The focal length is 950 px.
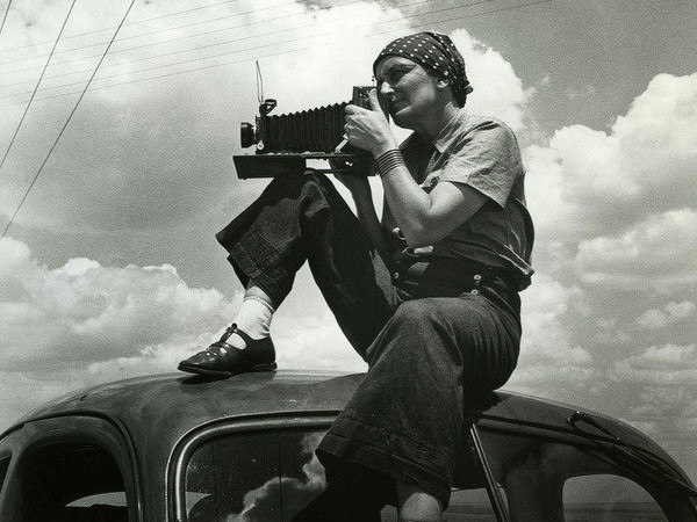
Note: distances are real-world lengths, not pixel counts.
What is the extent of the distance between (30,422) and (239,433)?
33.8 inches

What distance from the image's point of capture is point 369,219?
3.24m

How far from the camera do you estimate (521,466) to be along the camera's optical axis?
2613 mm

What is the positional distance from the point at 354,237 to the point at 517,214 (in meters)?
0.54

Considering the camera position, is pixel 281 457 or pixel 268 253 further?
pixel 268 253

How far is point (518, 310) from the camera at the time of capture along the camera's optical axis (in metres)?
2.97

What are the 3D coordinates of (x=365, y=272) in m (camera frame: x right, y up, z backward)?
(0.05, -0.04, -3.04)

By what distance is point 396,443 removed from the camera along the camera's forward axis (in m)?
2.29

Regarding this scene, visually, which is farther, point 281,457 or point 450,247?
point 450,247

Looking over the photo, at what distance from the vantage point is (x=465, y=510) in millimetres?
2449

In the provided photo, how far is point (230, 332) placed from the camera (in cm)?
283

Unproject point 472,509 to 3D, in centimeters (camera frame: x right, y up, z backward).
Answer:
(32, -65, -247)

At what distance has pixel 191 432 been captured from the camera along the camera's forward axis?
2.38 m

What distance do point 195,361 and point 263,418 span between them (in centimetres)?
32

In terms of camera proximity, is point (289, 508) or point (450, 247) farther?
point (450, 247)

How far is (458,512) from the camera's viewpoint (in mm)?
2439

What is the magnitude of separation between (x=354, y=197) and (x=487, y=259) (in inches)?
21.9

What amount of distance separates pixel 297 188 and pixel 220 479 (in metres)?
0.98

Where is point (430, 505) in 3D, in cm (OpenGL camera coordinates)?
(19, -58, -224)

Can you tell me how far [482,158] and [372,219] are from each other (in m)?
0.50

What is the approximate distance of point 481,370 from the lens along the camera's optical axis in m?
2.64
